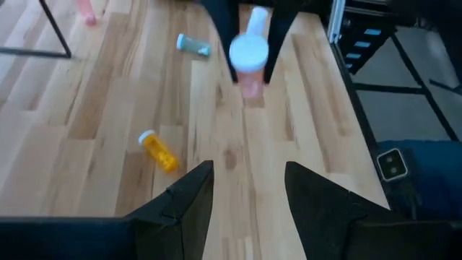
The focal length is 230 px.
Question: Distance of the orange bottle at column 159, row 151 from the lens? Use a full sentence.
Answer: The distance from the camera to the orange bottle at column 159, row 151 is 0.327 m.

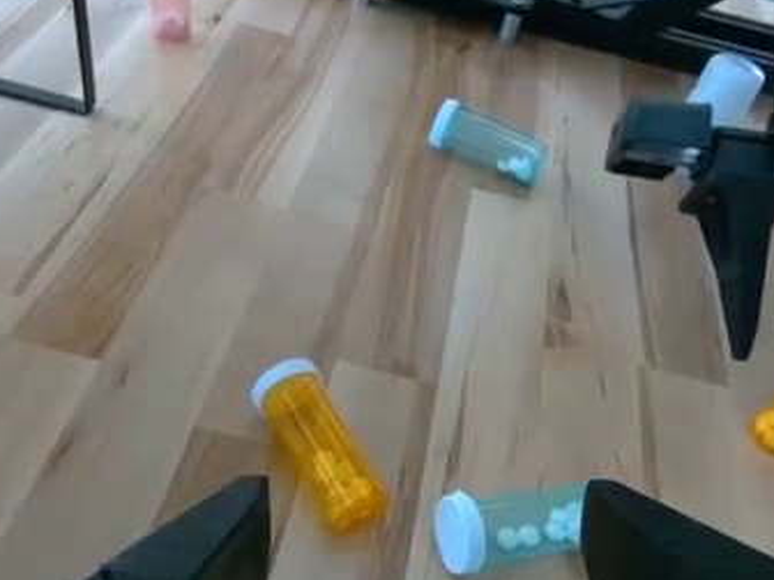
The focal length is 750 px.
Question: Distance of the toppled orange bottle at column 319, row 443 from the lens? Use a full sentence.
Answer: The distance from the camera to the toppled orange bottle at column 319, row 443 is 0.270 m.

